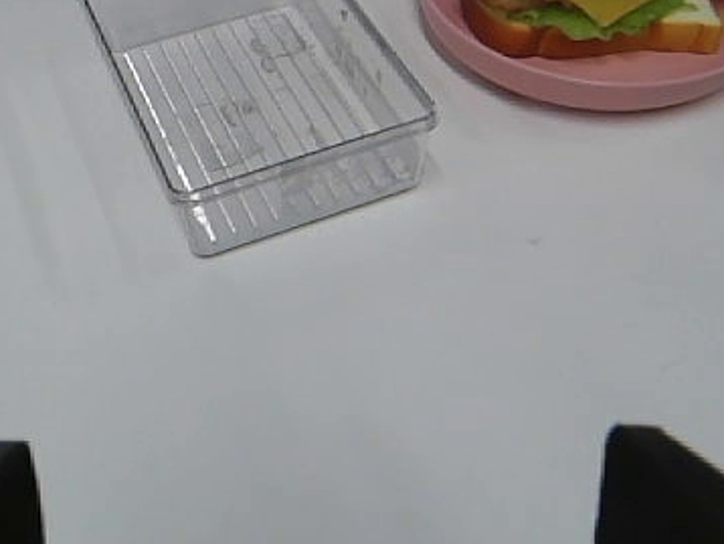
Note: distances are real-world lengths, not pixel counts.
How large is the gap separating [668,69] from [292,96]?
0.207 meters

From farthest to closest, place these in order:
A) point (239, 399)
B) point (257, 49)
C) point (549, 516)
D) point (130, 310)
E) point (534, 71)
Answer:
1. point (257, 49)
2. point (534, 71)
3. point (130, 310)
4. point (239, 399)
5. point (549, 516)

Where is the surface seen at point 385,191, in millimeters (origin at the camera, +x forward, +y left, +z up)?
(499, -12, 41)

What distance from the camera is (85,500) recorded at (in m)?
0.394

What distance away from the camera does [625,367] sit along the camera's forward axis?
438mm

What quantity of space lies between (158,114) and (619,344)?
0.892ft

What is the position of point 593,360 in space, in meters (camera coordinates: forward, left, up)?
(0.439, -0.100, -0.038)

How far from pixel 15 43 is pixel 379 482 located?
0.355m

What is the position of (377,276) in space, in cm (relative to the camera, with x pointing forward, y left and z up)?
(46.9, -0.7, -0.2)

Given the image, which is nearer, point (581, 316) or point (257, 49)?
point (581, 316)

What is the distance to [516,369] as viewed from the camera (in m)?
0.436

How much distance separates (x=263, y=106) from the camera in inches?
21.47

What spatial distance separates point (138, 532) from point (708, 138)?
0.347 meters

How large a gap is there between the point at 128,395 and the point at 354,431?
9.9 centimetres

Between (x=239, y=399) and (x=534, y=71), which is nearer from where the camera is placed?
(x=239, y=399)

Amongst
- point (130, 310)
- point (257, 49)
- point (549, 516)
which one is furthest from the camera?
point (257, 49)

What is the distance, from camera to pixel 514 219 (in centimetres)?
49.3

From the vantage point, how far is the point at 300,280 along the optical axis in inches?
18.38

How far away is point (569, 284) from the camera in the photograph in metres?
0.467

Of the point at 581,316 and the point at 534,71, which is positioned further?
the point at 534,71

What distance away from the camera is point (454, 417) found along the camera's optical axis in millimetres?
421

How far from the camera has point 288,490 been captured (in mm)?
398

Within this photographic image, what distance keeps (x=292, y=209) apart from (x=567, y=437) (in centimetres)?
16.6
